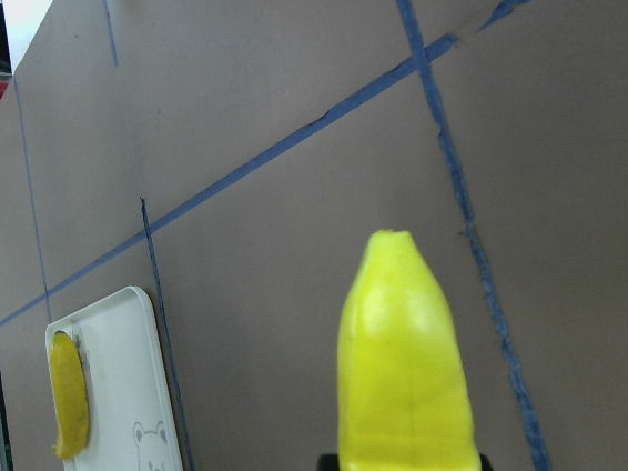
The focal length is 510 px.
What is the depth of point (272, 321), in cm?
43.0
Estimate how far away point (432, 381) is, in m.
0.13
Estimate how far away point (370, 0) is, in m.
0.34
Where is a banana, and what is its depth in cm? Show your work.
Position in the image: (405, 420)
Edge pixels: (338, 353), (458, 352)
Apparent size = sqrt((458 - 338)**2 + (353 - 352)**2) = 120 px
Physical size ~ 3.2 cm
Depth = focal length * physical size / apparent size = 510 * 3.2 / 120 = 13.6 cm
